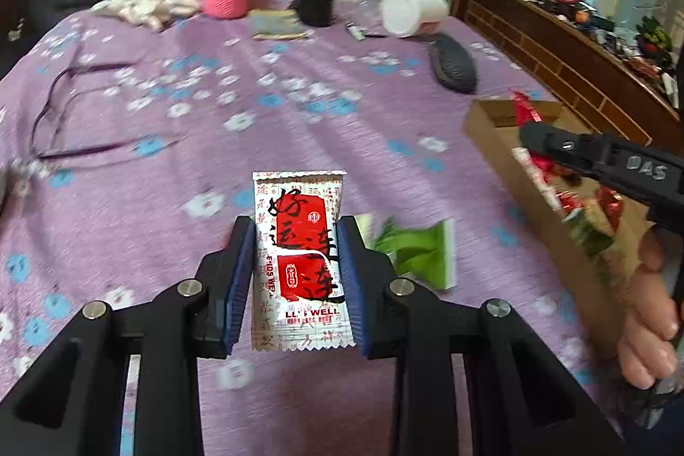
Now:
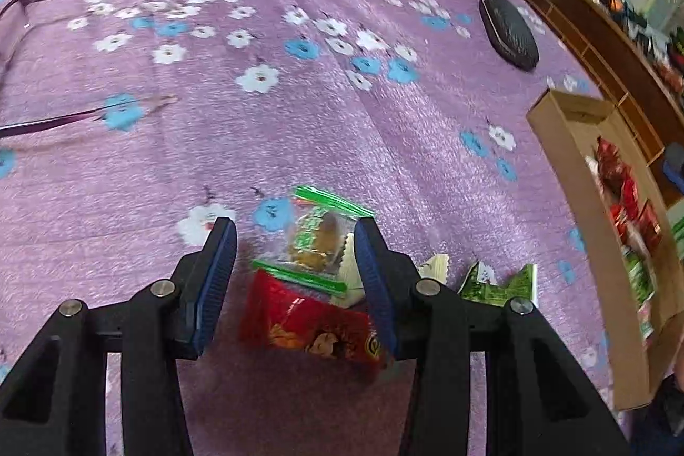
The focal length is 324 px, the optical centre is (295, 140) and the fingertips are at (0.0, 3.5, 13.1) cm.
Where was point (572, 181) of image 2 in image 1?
[505, 169]
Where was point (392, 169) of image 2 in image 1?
[331, 169]
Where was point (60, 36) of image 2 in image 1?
[99, 99]
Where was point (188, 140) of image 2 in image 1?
[193, 160]
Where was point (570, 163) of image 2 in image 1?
[500, 155]
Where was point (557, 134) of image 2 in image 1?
[486, 135]
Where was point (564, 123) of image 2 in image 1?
[491, 124]
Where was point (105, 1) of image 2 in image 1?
[130, 76]
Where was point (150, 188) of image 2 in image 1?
[168, 187]
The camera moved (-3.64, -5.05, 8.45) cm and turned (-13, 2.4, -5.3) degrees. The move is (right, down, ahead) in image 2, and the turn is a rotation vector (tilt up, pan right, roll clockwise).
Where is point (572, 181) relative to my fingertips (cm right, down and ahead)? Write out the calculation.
In image 1: (505, 169)
Lens distortion: too large to triangulate
Depth by eye ~ 19.2 cm
Right of the camera ~ 22.8 cm
Down from the camera ~ 3.4 cm
From the fingertips = (right, down, depth) - fingertips = (22.8, 3.4, 19.2) - (0.0, 3.5, 13.1) = (22.8, -0.1, 6.1) cm
Between the fingers? no
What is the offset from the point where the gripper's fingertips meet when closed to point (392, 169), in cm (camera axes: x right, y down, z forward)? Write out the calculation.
In image 1: (331, 169)
Lens distortion: small
Without the rotation = (331, 169) rotated by (13, -2.4, 5.3) degrees = (318, 98)
Disparity in x = 318 - 392 = -74 px
Pixels from centre = 318 - 295 = 23 px
Depth = (focal length * move right - pixels from centre * move ahead) / disparity = (324 * (-3.64) - 23 * 8.45) / (-74) = (-1179.36 - 194.35) / (-74) = -1373.71 / (-74) = 18.6 cm
Right of the camera ~ 5.7 cm
Down from the camera ~ 1.7 cm
From the fingertips = (right, down, depth) - fingertips = (5.7, 1.7, 18.6) - (0.0, 3.5, 13.1) = (5.7, -1.8, 5.5) cm
Between the fingers? no
